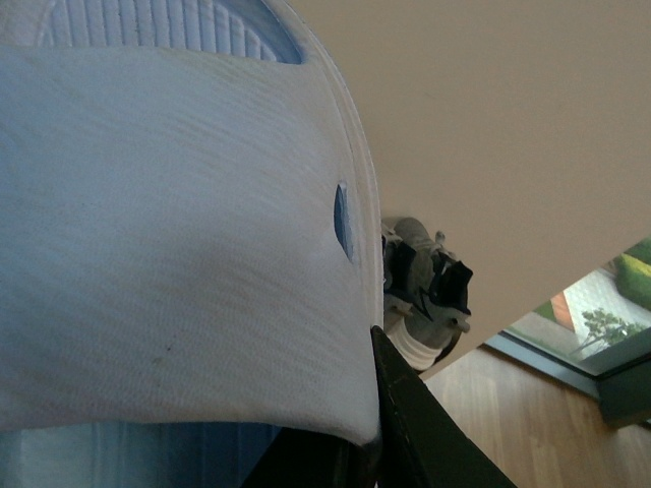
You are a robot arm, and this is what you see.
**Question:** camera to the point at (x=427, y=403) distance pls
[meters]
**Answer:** roughly 0.070 m

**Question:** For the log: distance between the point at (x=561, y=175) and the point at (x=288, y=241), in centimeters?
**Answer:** roughly 46.0 cm

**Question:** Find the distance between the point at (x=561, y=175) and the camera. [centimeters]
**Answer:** roughly 43.7 cm

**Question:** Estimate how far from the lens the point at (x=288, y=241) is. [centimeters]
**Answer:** roughly 6.7 cm

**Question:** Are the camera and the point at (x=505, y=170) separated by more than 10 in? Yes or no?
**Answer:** yes

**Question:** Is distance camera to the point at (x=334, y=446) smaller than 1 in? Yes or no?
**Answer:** no

